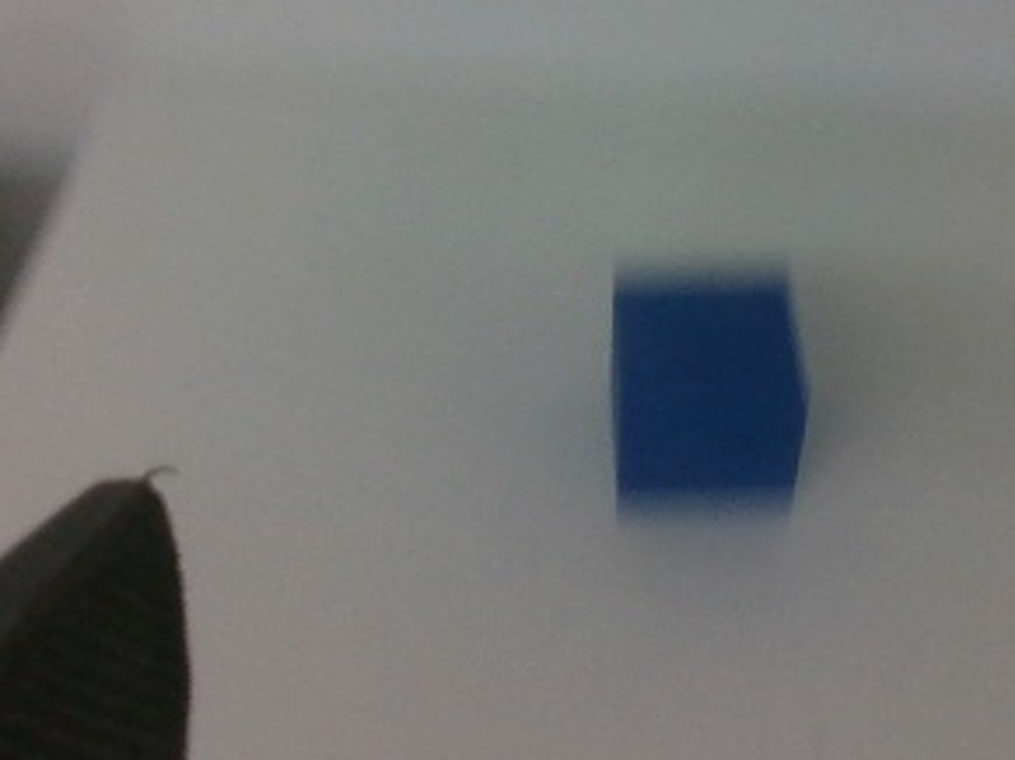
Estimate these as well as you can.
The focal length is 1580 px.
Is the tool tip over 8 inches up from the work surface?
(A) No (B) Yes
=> B
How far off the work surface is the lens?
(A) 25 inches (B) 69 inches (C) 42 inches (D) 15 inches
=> D
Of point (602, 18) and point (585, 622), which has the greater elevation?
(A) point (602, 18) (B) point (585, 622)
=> A
